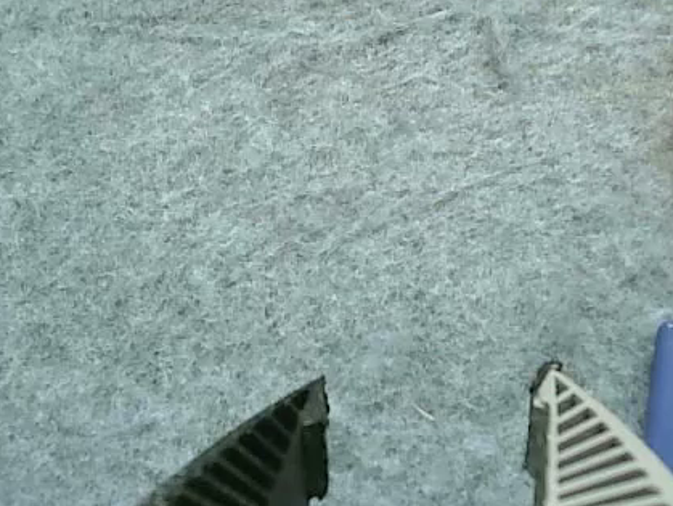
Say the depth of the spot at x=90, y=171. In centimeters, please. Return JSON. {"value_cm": 19.5}
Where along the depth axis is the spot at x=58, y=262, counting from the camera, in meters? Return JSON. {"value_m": 0.188}
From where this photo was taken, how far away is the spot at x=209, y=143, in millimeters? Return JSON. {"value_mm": 188}
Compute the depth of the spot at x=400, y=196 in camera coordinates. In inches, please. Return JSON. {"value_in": 6.7}
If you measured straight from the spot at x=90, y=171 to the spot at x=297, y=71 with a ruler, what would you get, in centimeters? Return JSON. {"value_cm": 6.0}
